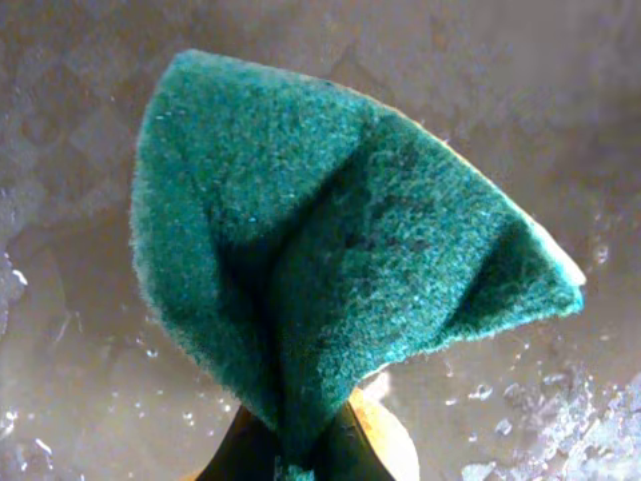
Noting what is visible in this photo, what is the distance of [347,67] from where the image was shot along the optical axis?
123 millimetres

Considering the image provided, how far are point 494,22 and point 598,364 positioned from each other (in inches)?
6.11

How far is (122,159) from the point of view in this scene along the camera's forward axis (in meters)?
0.108

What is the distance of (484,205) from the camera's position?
2.79 inches

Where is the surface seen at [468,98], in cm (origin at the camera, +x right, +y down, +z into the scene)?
(4.7, -4.5, 13.9)

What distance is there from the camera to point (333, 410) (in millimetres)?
72

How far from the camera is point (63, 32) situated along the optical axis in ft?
0.318

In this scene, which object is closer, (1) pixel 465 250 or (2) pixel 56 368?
(1) pixel 465 250

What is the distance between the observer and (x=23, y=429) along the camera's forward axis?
4.57 inches

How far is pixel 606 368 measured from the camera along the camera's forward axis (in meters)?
0.202

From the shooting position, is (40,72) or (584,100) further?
(584,100)

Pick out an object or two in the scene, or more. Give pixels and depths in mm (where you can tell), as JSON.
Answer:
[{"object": "sponge", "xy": [339, 254]}, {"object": "wet tray floor", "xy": [620, 120], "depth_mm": 165}]

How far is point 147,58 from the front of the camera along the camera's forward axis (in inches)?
4.12

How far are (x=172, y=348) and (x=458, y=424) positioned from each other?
119 millimetres

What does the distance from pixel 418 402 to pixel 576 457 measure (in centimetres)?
10.6

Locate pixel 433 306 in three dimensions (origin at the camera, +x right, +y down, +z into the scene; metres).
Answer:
(0.018, 0.011, 0.072)

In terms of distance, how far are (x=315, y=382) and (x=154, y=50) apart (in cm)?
8.8
